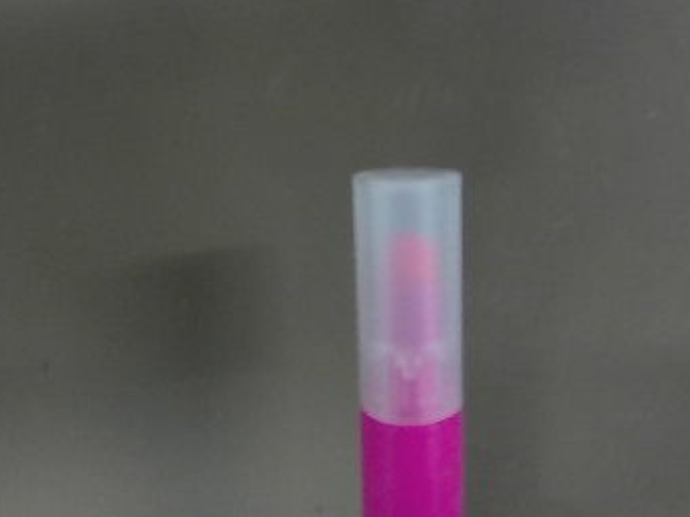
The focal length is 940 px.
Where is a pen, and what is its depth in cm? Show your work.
Pixel: (404, 207)
Opposite edges: (362, 452), (462, 451)
Size in the image = sqrt((462 - 362)^2 + (452 - 451)^2) = 100 px
Actual size: about 1.5 cm
Distance = focal length * actual size / size in the image = 940 * 1.5 / 100 = 14.1 cm
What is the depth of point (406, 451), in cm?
14.0
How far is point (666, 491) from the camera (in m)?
0.187
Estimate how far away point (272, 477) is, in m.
0.190
